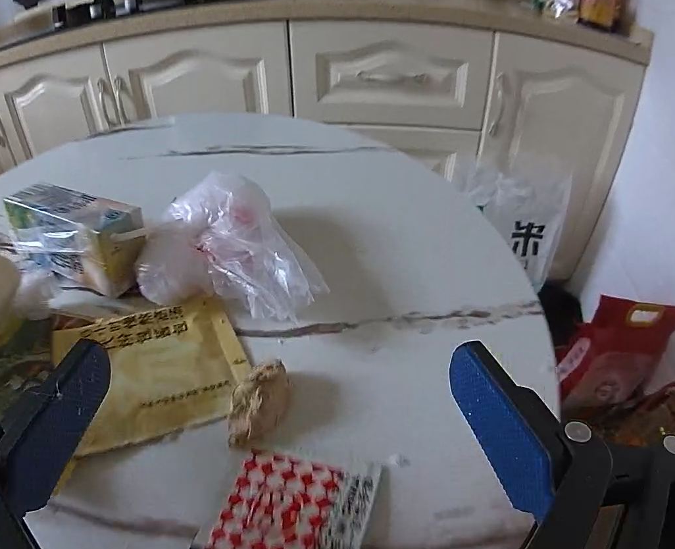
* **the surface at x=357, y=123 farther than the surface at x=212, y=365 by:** 58.7 cm
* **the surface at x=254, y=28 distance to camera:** 64.3 cm
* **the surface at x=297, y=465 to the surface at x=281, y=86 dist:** 72.4 cm
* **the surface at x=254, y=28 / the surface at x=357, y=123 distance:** 27.9 cm
